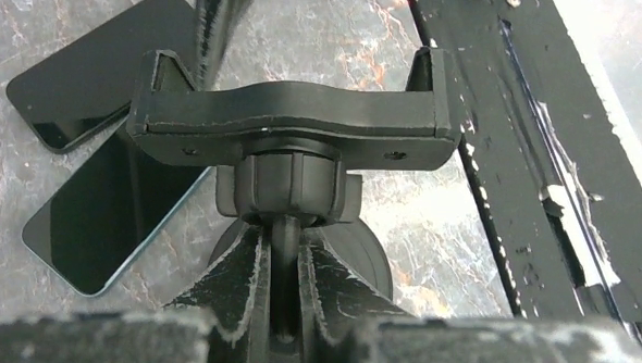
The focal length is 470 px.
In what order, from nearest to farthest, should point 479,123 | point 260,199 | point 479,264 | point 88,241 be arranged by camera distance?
point 260,199
point 88,241
point 479,264
point 479,123

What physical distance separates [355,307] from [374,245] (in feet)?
0.76

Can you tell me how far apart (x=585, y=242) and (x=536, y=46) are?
15.5cm

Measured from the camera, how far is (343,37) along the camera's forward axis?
36.6 centimetres

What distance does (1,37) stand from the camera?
341 mm

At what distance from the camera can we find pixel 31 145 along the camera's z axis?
0.32 m

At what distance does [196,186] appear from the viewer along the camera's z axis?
315 mm

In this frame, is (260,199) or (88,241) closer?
(260,199)

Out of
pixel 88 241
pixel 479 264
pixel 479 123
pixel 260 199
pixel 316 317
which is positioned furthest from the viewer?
pixel 479 123

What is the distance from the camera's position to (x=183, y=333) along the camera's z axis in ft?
0.11

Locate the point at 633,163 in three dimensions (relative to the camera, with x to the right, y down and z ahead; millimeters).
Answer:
(224, -13, 347)

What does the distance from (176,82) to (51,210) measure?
9.07 inches

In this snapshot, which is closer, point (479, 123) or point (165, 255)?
point (165, 255)

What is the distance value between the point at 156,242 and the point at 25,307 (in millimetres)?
86

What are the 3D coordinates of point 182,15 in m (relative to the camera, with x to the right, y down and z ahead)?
(-0.108, -0.129, 0.357)

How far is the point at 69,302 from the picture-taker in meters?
0.29

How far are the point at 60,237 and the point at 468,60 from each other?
1.042 feet

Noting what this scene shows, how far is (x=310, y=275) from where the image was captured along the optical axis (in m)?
0.10

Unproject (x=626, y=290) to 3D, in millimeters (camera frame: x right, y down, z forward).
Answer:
(197, 70, 315)

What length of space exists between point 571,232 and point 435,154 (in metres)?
0.26

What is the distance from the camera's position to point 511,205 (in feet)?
1.09

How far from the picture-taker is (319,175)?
0.10 metres

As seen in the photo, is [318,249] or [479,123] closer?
[318,249]
